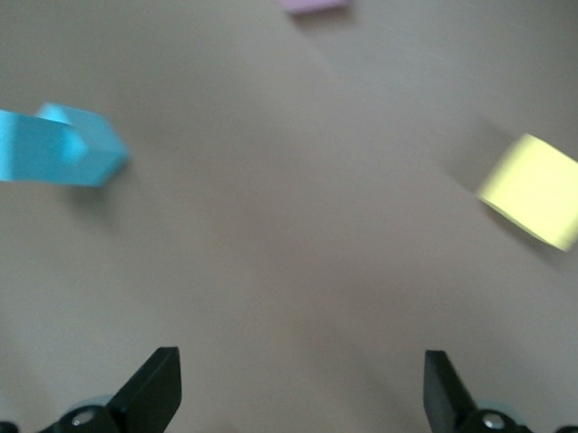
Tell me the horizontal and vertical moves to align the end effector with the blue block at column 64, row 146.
Left: 259 millimeters and up: 92 millimeters
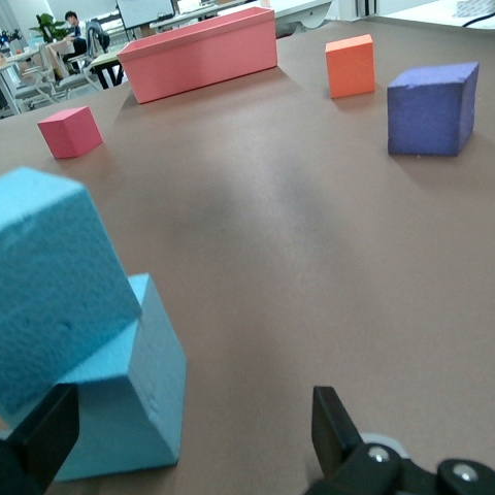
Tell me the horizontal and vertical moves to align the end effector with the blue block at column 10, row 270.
Left: 57 millimeters and up: 57 millimeters
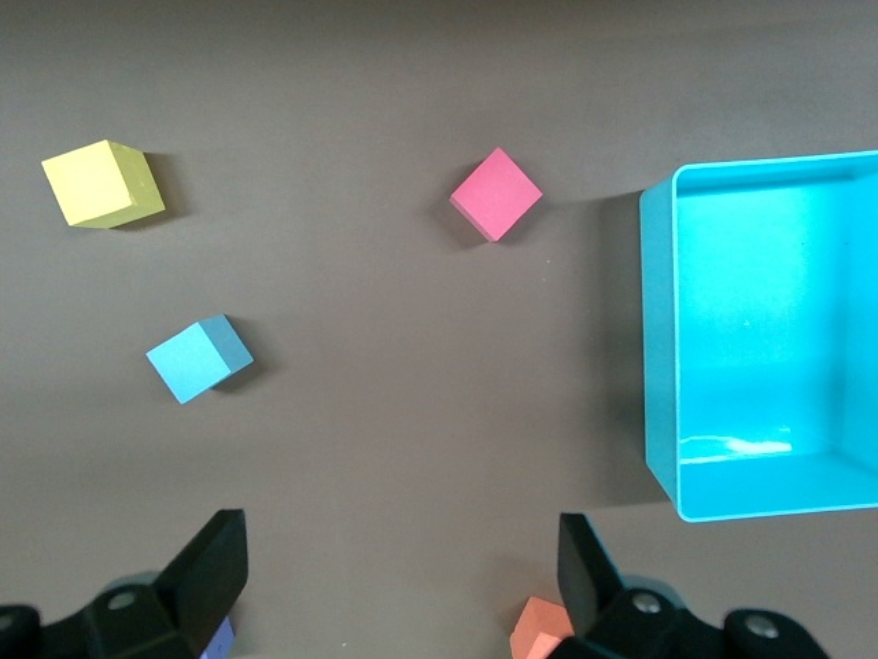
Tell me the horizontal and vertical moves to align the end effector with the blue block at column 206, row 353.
Left: 205 millimeters and up: 1 millimeter
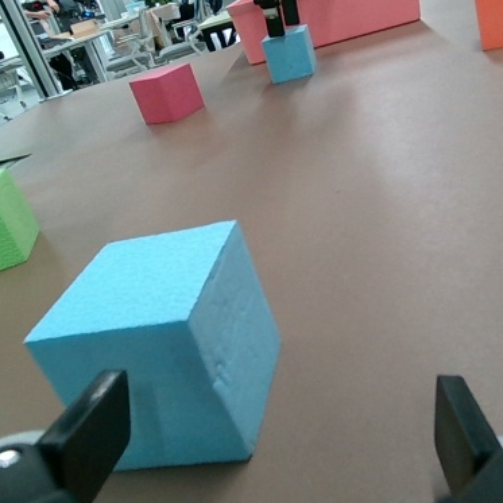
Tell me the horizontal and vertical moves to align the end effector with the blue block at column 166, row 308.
Left: 37 millimeters and up: 25 millimeters
